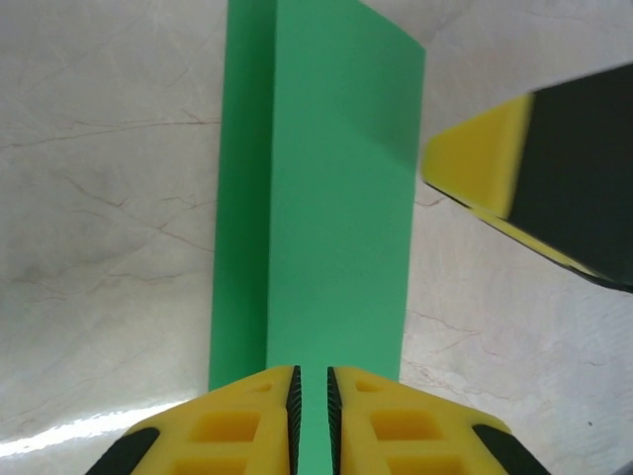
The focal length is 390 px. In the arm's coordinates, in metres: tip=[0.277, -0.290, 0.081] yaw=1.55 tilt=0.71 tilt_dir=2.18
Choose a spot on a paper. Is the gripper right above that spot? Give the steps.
Paper: pixel (326, 198)
Spot straight below the gripper: (217, 325)
Gap right in the image ≈ 0.047 m
Gap up in the image ≈ 0.047 m
Image right, in the arm's axes = (cos(yaw), sin(yaw)) = (cos(1.55), sin(1.55)) = (0.021, 1.000)
Image up, in the arm's axes = (-sin(yaw), cos(yaw)) = (-1.000, 0.021)
Move = gap right × image right + gap up × image up = 0.047 × (0.021, 1.000) + 0.047 × (-1.000, 0.021) = (-0.046, 0.048) m
New position = tip + move = (0.277, -0.290) + (-0.046, 0.048) = (0.231, -0.242) m
Distance to move = √((-0.046)² + 0.048²) = 0.066 m
Lined up (within 0.02 m)? 0.066 ≥ 0.02, so no
